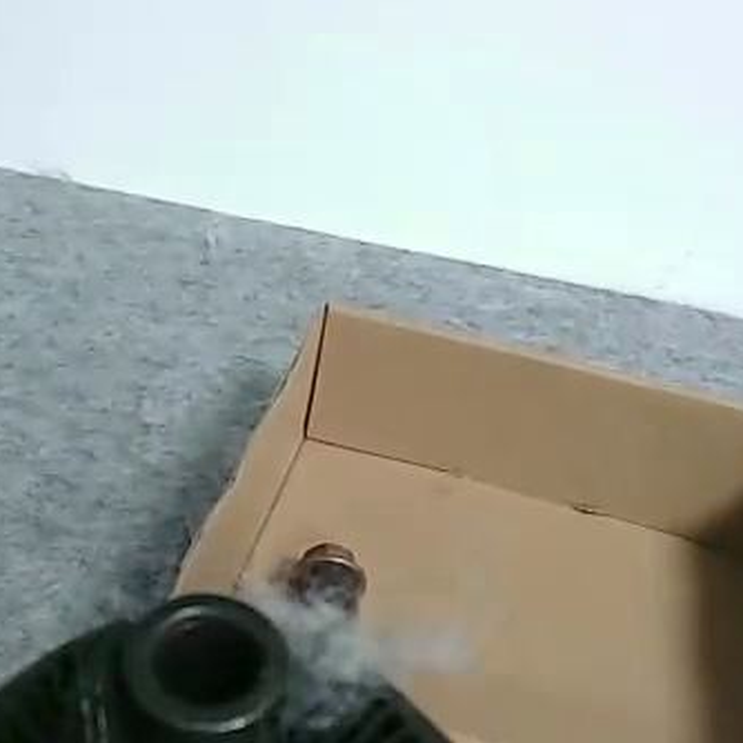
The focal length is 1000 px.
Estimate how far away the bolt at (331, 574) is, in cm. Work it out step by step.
True size ≈ 2.0 cm
Edge pixels: (293, 565), (364, 583)
Size in pixels = sqrt((364 - 293)^2 + (583 - 565)^2) = 73 px
Distance from the camera = focal length * true size / size in pixels = 1000 * 2.0 / 73 = 27.4 cm
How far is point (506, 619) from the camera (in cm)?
28.4
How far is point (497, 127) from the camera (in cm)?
42.6
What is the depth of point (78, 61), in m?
0.45
